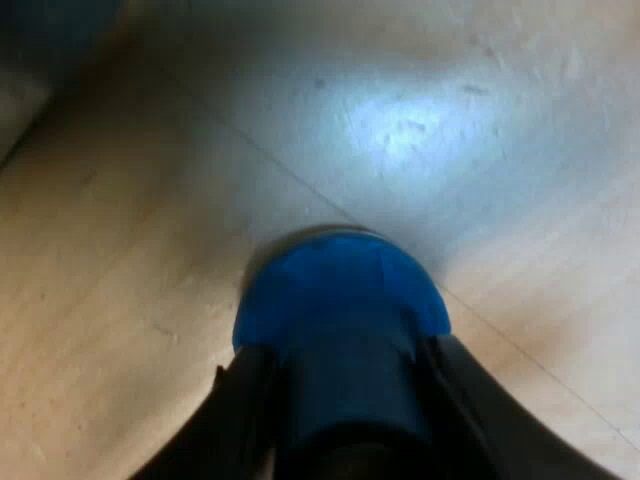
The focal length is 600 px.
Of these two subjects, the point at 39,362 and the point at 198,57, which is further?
the point at 39,362

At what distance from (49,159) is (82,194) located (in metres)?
0.010

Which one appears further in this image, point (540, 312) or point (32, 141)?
point (540, 312)

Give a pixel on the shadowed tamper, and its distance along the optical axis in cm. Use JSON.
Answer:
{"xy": [340, 299], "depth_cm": 12.4}

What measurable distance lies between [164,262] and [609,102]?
11.3 cm

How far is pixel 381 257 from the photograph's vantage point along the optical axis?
135 mm

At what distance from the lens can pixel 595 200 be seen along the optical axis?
151mm

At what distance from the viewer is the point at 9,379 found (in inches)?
6.17

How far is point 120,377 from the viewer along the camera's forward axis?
6.23 inches

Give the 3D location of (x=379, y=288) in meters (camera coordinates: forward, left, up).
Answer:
(0.131, -0.011, -0.007)

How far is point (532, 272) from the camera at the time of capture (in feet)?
0.512

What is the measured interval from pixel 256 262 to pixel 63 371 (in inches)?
2.27

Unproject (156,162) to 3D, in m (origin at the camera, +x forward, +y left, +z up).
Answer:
(0.142, 0.040, 0.022)

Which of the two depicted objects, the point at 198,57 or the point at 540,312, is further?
the point at 540,312

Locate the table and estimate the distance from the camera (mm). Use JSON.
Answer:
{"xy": [400, 135], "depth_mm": 143}

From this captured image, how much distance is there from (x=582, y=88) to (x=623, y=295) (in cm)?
5.5

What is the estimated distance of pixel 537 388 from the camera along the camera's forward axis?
16.6 centimetres

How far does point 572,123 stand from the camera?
145 millimetres

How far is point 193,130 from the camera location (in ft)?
0.461
